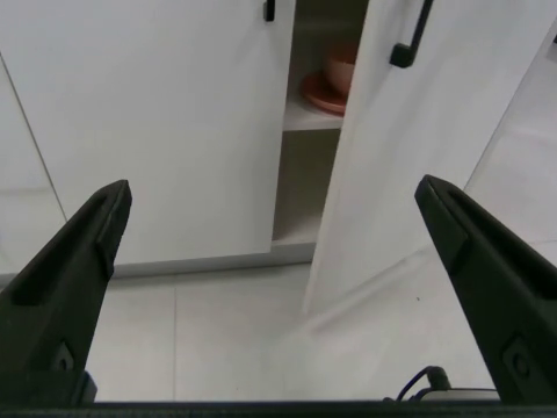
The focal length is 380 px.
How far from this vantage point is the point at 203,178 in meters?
0.656

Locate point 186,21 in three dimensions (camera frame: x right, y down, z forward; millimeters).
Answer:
(-122, -248, 495)

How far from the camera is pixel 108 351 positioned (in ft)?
2.390

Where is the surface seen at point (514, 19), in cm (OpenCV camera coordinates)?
(34.2, -27.6, 57.9)

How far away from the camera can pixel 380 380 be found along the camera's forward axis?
0.745 metres

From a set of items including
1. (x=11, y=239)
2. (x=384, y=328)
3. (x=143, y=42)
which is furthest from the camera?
(x=384, y=328)

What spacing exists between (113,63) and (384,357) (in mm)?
722

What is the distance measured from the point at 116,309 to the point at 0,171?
1.202 feet

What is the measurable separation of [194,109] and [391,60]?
0.940ft

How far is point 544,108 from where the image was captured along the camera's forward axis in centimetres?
167.2

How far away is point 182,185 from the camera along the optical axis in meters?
0.656

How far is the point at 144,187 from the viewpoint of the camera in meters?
0.645

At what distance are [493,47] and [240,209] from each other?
47.9 cm

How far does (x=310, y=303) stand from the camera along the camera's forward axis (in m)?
0.761

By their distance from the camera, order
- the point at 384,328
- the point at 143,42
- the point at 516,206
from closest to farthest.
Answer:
the point at 143,42, the point at 384,328, the point at 516,206

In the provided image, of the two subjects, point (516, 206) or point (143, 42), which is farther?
point (516, 206)

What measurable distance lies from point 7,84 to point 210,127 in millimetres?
290

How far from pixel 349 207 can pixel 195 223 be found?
0.297m

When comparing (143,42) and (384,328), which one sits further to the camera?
(384,328)

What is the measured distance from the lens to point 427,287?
0.916 m

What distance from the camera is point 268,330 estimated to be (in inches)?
31.36

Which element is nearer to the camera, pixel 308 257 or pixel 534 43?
pixel 534 43

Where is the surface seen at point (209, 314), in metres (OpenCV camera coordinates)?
(-0.150, 0.228, 0.809)
